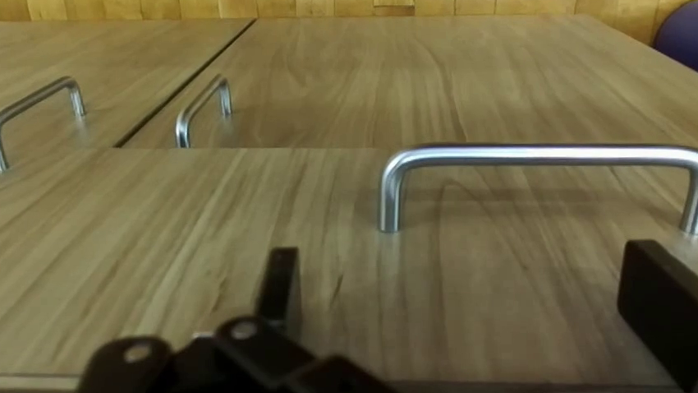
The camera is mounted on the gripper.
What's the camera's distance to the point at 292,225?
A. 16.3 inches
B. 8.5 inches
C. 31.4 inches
B
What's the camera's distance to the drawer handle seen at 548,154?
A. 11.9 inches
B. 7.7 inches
B
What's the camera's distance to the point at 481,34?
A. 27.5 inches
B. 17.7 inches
A
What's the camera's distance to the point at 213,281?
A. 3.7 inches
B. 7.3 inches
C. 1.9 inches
B
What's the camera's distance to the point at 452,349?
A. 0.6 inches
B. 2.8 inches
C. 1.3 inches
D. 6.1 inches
D
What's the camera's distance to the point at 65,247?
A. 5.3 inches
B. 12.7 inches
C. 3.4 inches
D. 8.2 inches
D
